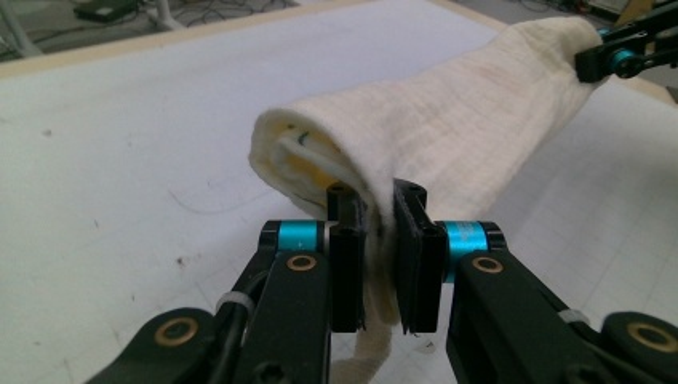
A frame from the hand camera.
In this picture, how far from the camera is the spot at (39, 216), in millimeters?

194mm

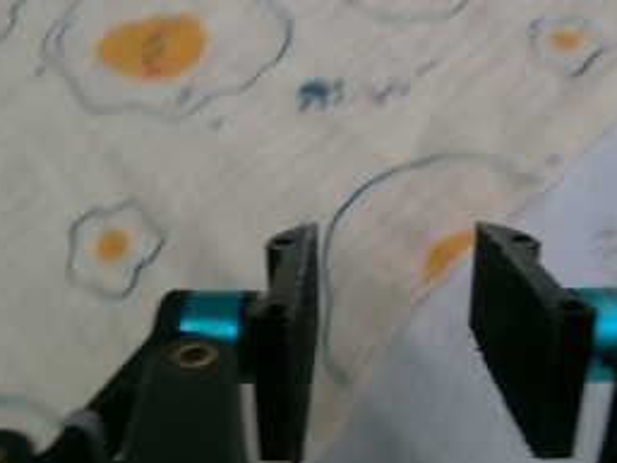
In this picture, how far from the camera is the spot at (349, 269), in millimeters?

141mm

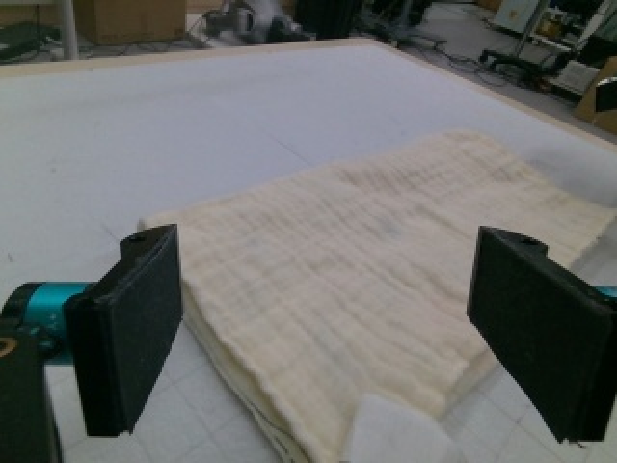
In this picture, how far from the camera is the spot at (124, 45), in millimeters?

2106mm

